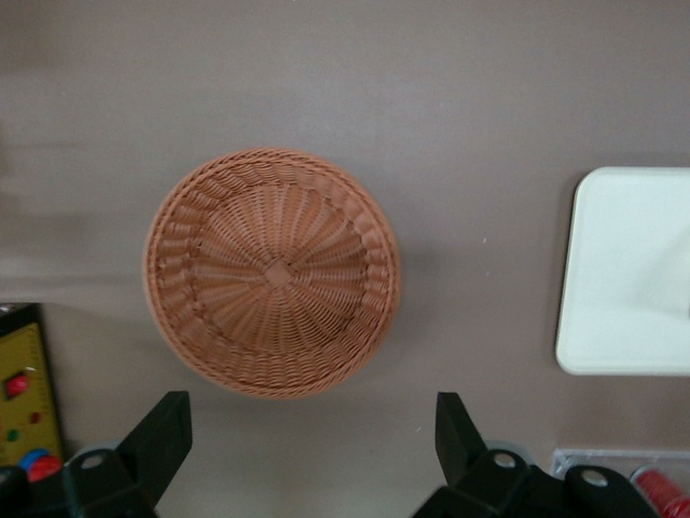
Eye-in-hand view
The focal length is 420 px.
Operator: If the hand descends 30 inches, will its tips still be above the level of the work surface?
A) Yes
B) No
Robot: B
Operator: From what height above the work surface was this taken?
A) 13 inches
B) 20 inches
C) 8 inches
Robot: B
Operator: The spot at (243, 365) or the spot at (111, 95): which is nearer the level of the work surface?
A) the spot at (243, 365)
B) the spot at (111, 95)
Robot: B
